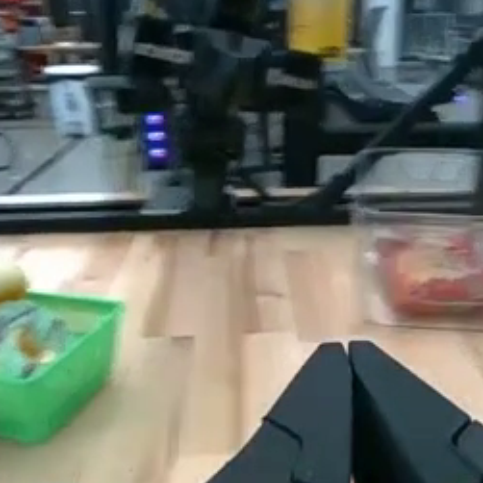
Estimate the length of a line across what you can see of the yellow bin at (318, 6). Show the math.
Actual size: about 11.1 cm
Edge pixels: (289, 1), (353, 1)
Size in pixels = 353 - 289 = 64 px
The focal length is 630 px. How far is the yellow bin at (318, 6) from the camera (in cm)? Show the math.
Depth = focal length * actual size / size in pixels = 630 * 11.1 / 64 = 109.3 cm
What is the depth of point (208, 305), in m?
0.585
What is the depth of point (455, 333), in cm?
52.9
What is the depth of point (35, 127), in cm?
503.8
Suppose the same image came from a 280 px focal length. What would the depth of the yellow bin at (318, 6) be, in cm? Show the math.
Depth = focal length * actual size / size in pixels = 280 * 11.1 / 64 = 48.6 cm
